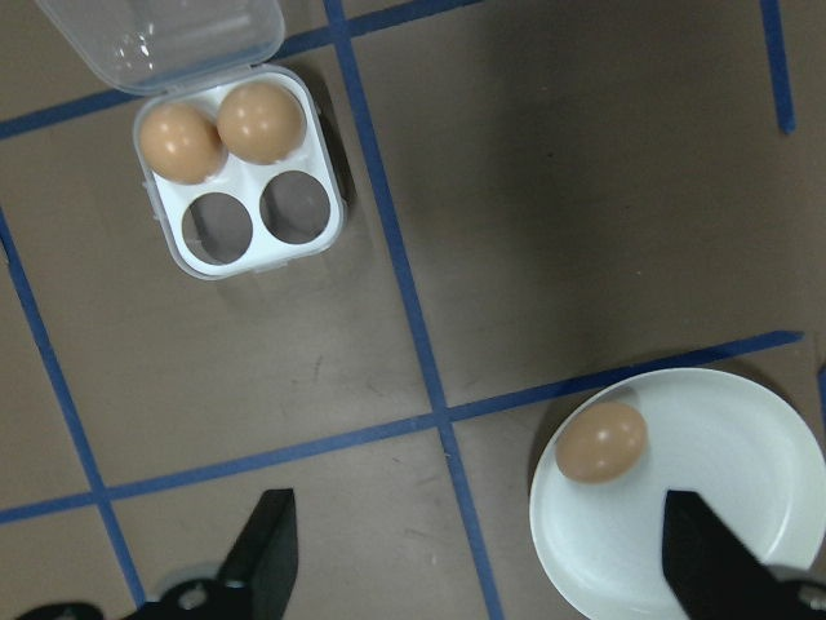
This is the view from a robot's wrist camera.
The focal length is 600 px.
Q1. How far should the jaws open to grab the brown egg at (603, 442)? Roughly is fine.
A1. About 56 mm, judging by the image.

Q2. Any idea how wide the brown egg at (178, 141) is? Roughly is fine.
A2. My estimate is 38 mm.

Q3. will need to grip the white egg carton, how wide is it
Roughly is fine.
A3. 99 mm or so.

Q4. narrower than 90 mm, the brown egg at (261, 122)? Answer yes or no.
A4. yes

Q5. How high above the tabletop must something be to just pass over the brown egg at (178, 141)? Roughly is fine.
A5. Its top is 60 mm up.

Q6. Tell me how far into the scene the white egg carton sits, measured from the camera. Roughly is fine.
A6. Depth: 329 mm.

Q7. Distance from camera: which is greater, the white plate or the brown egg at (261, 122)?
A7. the white plate

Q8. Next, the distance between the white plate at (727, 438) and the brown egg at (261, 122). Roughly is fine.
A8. 329 mm

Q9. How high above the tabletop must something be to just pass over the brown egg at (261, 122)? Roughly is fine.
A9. It reaches 59 mm.

